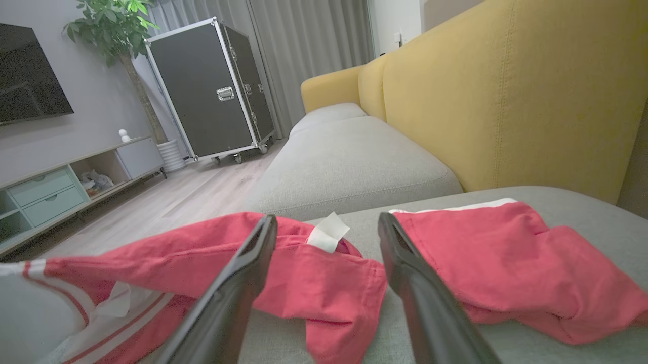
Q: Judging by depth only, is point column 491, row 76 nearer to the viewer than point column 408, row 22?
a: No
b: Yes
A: b: Yes
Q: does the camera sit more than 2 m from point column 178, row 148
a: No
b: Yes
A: b: Yes
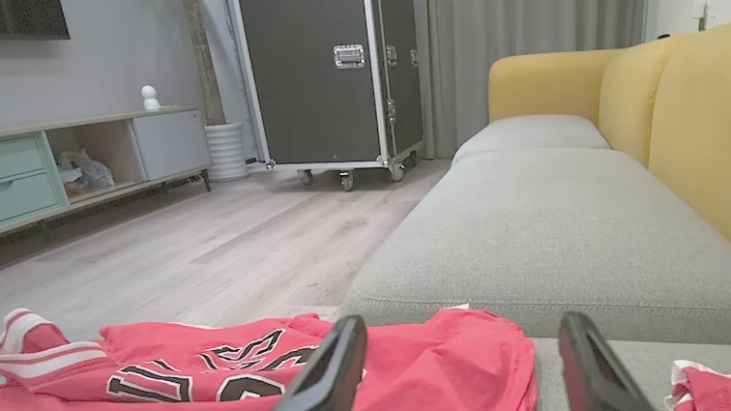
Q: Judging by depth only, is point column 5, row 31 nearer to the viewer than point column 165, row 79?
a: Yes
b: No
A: a: Yes
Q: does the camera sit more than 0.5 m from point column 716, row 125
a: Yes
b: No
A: a: Yes
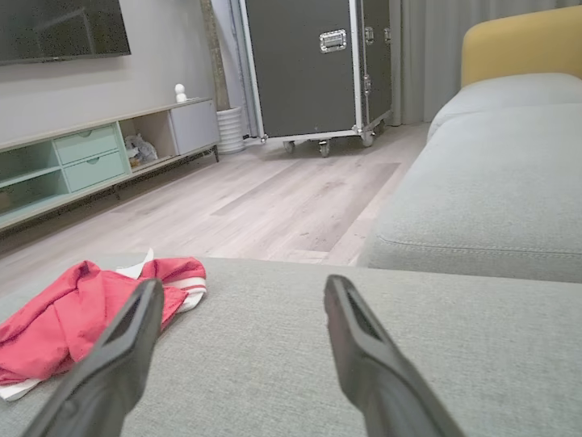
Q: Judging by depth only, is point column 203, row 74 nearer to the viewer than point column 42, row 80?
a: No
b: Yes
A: a: No
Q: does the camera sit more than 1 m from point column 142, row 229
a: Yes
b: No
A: a: Yes
